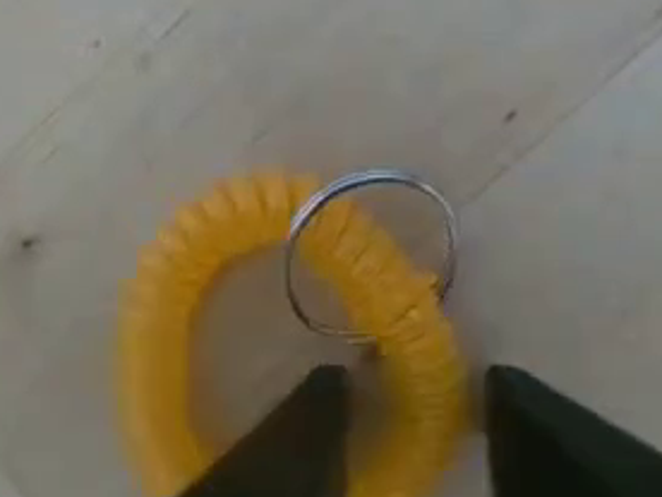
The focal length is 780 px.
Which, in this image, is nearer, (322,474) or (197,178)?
(322,474)

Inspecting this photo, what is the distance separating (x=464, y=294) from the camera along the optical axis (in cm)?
11.5

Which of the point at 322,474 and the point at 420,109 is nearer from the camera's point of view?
the point at 322,474

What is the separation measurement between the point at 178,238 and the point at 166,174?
0.022 metres

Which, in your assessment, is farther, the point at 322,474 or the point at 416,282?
the point at 416,282

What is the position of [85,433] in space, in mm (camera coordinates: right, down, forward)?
(-40, 30, 125)

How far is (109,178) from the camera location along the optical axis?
0.121 metres

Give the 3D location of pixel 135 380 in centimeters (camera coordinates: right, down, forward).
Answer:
(-2.6, 1.8, 10.3)

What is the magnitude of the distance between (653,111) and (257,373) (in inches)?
2.65

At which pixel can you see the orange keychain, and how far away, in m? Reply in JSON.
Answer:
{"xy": [257, 358], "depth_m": 0.111}

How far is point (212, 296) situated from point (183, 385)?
0.013 m

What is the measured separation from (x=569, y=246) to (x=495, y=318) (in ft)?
0.050

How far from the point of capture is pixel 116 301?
12.1cm

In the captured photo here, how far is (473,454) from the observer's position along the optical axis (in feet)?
0.383

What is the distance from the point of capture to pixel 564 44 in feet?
0.361

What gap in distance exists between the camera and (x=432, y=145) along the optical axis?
0.369 feet

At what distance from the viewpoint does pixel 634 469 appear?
0.238ft

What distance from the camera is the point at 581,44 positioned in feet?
0.361
